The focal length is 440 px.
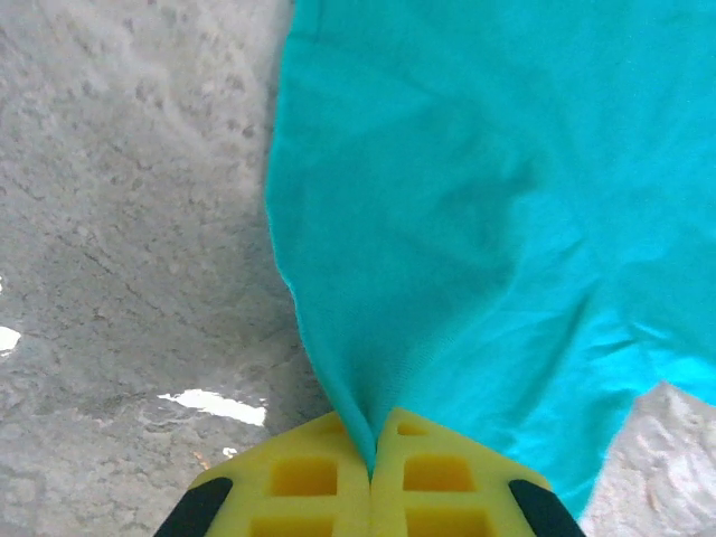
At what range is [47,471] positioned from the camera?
98 mm

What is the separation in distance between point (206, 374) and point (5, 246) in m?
0.049

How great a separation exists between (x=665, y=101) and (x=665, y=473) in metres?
0.171

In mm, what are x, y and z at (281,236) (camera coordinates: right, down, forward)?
(-20, -8, 106)

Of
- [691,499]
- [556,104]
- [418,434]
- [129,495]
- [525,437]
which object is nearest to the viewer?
[418,434]

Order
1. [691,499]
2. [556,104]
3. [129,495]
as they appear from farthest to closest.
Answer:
[691,499]
[556,104]
[129,495]

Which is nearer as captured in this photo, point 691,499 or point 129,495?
point 129,495

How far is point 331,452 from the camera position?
0.235 ft

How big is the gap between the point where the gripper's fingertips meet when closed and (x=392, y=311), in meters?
0.038

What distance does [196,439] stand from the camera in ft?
0.362

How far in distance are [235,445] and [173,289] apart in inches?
1.81

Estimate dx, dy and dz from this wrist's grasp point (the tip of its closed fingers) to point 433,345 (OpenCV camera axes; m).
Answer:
(0.019, -0.013, 0.035)

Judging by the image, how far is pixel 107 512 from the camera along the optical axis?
106 mm

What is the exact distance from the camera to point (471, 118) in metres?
0.121

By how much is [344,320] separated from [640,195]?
11.5 centimetres

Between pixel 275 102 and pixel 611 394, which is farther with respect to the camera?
pixel 611 394

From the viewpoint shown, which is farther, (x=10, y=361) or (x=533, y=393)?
(x=533, y=393)

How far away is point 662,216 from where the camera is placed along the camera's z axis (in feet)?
0.519

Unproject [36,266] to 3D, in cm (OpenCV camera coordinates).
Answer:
(-6.6, 0.0, 8.7)

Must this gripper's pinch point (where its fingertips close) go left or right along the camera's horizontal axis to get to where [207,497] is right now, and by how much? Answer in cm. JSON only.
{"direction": "left", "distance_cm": 2.3}

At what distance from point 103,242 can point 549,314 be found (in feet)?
0.434

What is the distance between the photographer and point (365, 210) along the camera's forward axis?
11.5 cm

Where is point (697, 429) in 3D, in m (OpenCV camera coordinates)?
(0.160, 0.077, 0.208)

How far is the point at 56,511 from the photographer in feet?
0.333

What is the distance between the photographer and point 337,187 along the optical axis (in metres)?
0.110

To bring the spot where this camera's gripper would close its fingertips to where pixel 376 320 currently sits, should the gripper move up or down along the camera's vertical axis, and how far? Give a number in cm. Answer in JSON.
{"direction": "up", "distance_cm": 2.1}

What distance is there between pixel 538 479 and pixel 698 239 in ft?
0.496
